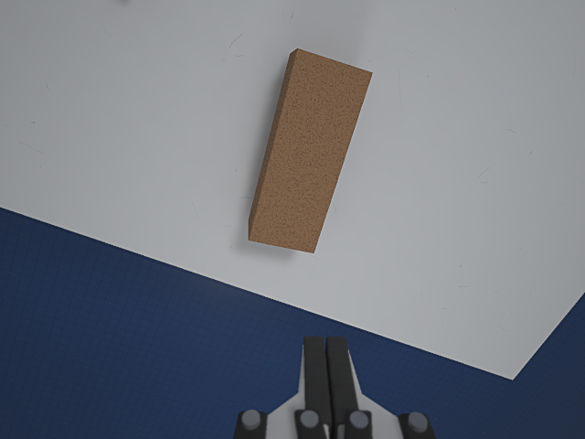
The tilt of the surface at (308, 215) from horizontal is 0 deg.
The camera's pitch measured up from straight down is 22 deg.
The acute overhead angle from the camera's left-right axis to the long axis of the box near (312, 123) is 74 deg.
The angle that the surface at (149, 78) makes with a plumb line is 90 deg.
